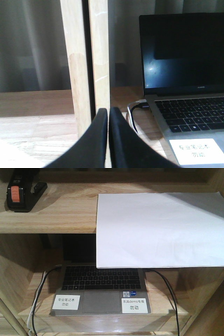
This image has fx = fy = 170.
The alignment correction needed for the wooden post located at column 99, row 52 in the tool frame is 0.2 inches to the left and 1.4 inches up.
For the fingertips to be even with the wooden post located at column 99, row 52, the arm must advance 2.0 inches.
